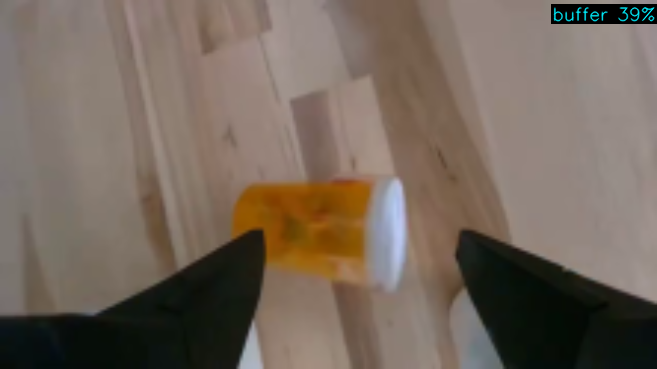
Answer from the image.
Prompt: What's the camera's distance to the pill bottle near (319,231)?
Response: 0.134 meters

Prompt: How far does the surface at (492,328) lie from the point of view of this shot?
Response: 0.087 meters

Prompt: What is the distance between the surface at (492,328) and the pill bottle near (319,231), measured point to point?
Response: 0.070 meters

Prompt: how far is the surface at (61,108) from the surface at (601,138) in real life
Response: 0.304 meters

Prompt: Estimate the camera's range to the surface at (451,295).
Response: 0.158 meters

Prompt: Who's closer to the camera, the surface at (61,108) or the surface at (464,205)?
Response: the surface at (464,205)

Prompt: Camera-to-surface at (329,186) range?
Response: 0.139 meters

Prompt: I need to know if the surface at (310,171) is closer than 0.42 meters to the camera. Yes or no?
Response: yes

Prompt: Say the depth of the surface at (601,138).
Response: 0.145 meters

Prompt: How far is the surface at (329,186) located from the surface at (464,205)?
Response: 0.067 meters

